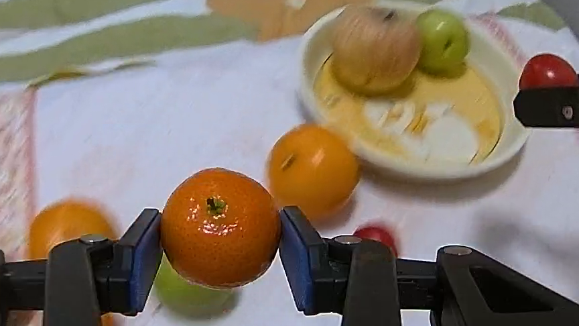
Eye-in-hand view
[request] In this photo, which edge of the green apple at column 445, row 39 faces toward the large orange at column 218, row 221: right or left?
[reply] left
[request] If the green apple at column 445, row 39 and the large orange at column 218, row 221 swapped places, would the green apple at column 445, row 39 look bigger to the camera afterward?
[reply] yes
[request] From the camera's perspective, is 'to the left of the green apple at column 445, row 39' a wrong description of where the large orange at column 218, row 221 is?
[reply] no
